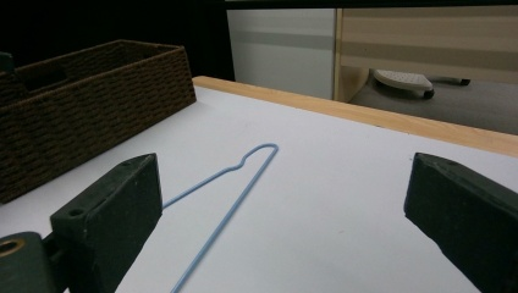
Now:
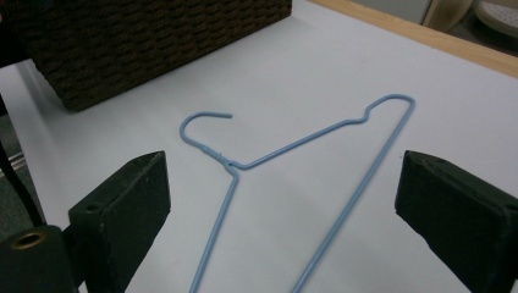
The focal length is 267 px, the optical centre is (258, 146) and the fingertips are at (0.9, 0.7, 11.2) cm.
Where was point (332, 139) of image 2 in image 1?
[215, 184]
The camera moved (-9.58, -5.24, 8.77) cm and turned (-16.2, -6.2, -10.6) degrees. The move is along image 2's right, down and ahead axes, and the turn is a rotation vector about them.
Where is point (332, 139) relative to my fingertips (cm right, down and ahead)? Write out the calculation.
In image 1: (215, 184)
Lens distortion: small
With the camera's turn undone = (215, 184) rotated by (16.2, 6.2, 10.6) degrees = (245, 103)
Disparity in x = 245 − 332 = -87 px
Pixels from centre = 245 − 258 = -13 px
Depth = (focal length × move right − pixels from centre × move ahead) ÷ disparity = (267 × (-9.58) − (-13) × 8.77) ÷ (-87) = (-2557.86 − (-114.01)) ÷ (-87) = -2443.85 ÷ (-87) = 28.1 cm
Right of the camera = (x − centre x) × depth ÷ focal length = (332 − 258) × 28.1 ÷ 267 = 7.8 cm
Down from the camera = (y − centre y) × depth ÷ focal length = (139 − 146) × 28.1 ÷ 267 = -0.7 cm
From the fingertips = (right, down, depth) − fingertips = (7.8, -0.7, 28.1) − (0.9, 0.7, 11.2) = (6.9, -1.4, 16.9) cm
If I closed now, would that point be between the fingertips? no
